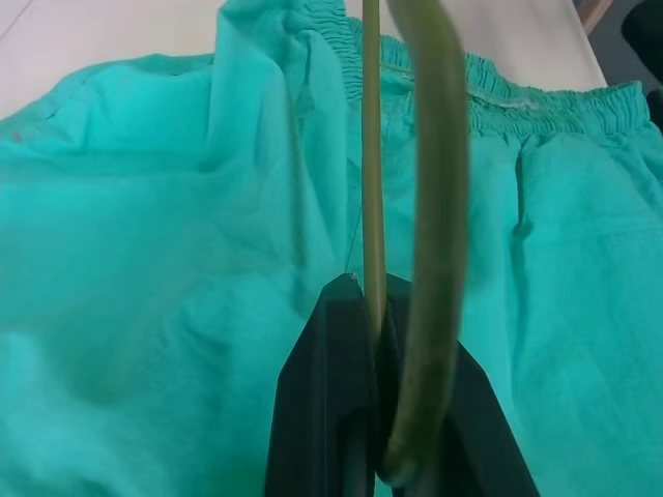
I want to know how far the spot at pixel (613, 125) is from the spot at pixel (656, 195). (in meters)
0.050

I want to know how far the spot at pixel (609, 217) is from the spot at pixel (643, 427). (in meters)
0.090

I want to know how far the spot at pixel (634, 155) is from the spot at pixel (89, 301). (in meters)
0.273

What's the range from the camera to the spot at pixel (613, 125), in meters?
0.233

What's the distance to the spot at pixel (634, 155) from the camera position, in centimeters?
22.1

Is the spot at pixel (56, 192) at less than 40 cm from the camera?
Yes

